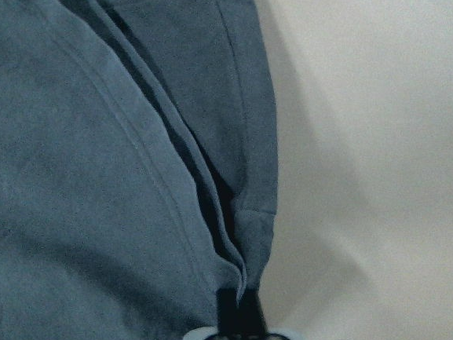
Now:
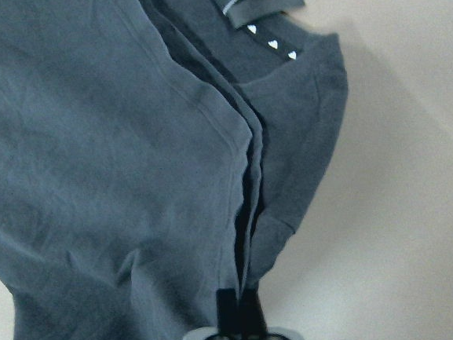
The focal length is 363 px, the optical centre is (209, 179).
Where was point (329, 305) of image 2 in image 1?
out of view
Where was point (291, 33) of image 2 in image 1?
out of view
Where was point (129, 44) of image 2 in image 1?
out of view
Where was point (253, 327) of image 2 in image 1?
on the gripper
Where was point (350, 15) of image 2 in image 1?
out of view
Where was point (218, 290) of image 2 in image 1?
on the gripper
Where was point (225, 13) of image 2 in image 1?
out of view
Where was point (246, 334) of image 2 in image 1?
on the gripper
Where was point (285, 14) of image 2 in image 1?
out of view
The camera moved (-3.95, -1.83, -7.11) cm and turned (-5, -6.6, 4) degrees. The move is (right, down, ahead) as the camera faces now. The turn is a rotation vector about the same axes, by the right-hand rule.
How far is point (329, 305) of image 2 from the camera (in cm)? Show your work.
Match in image 1: out of view, so can't triangulate
Depth by eye ≈ 24.7 cm
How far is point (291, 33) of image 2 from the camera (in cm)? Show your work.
Match in image 1: out of view, so can't triangulate
Depth by eye ≈ 23.0 cm
